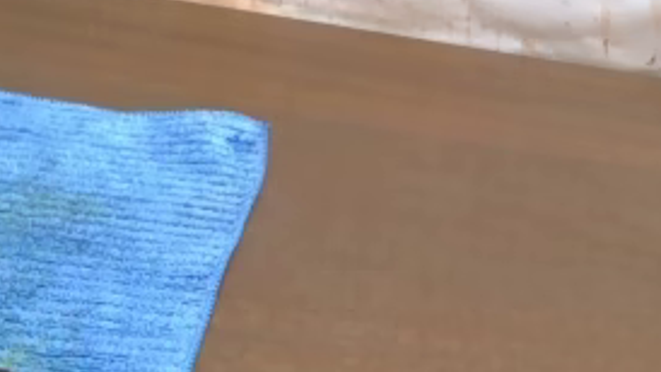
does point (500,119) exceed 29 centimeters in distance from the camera yes
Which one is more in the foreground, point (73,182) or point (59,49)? point (73,182)
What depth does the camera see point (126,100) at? around 48.5 centimeters
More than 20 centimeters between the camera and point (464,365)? yes
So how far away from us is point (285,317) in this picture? around 35.1 centimeters
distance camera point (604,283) around 39.7 centimeters
